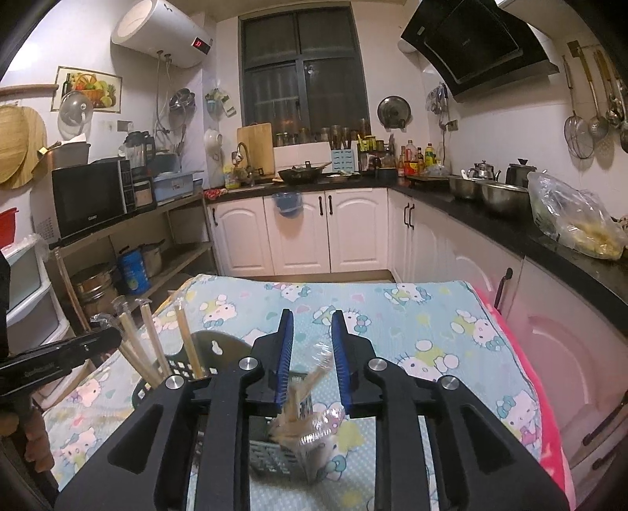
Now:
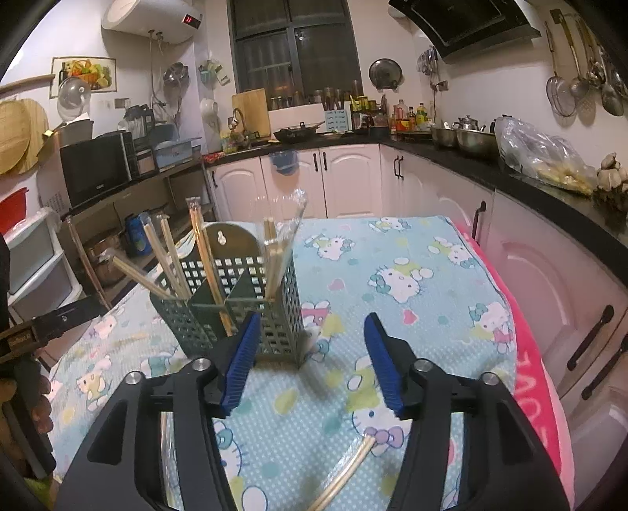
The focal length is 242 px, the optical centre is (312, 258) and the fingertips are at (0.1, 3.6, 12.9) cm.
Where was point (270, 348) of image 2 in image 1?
[277, 467]
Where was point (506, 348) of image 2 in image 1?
[532, 448]
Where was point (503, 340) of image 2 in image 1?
[530, 440]
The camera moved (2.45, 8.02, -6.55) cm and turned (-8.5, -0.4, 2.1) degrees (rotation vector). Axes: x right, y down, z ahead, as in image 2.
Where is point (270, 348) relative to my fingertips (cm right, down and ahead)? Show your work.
Same point in image 1: (277, 467)
Lens distortion: too large to triangulate
Estimated depth ≈ 26.2 cm
Right of the camera ≈ -4.8 cm
Down from the camera ≈ 10.3 cm
From the fingertips = (right, down, depth) - fingertips = (-4.8, 10.3, 26.2) - (0.1, 3.6, 12.9) = (-4.9, 6.7, 13.3) cm
Would the fingertips close on that exact spot? no
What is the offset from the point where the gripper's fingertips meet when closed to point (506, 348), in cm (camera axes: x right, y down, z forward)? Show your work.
Same point in image 1: (532, 448)
Lens distortion: too large to triangulate
Estimated depth ≈ 20.6 cm
Right of the camera ≈ 23.6 cm
Down from the camera ≈ 10.9 cm
From the fingertips = (right, down, depth) - fingertips = (23.6, 10.9, 20.6) - (0.1, 3.6, 12.9) = (23.5, 7.3, 7.7) cm
Would the fingertips close on that exact spot? no
